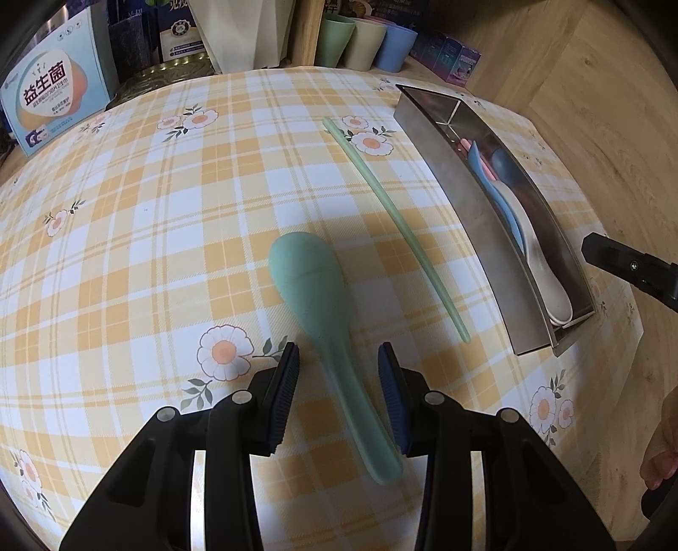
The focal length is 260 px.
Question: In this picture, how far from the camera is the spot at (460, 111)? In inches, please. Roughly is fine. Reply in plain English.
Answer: From the look of it, the spot at (460, 111) is 9 in from the camera.

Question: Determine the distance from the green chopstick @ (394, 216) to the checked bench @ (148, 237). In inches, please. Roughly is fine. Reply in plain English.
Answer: A string stretched from the green chopstick @ (394, 216) to the checked bench @ (148, 237) would measure 7 in.

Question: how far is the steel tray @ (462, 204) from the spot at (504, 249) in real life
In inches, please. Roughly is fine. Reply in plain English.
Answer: The Euclidean distance from the spot at (504, 249) to the steel tray @ (462, 204) measures 2 in.

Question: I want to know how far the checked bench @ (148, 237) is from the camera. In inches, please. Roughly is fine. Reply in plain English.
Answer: The z-distance from the camera to the checked bench @ (148, 237) is 5 in.

